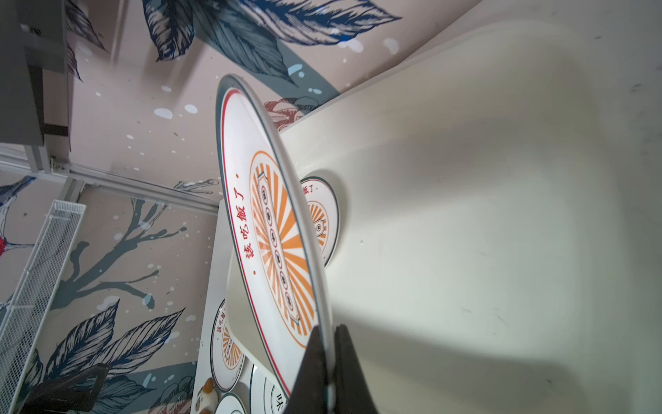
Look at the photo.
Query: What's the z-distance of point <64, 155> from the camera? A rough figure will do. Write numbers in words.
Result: fifty-eight centimetres
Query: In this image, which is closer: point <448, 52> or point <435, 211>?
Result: point <448, 52>
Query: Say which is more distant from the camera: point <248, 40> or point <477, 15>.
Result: point <248, 40>
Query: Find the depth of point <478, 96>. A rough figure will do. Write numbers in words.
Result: twenty-three centimetres
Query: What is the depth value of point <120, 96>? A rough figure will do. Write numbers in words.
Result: forty-four centimetres
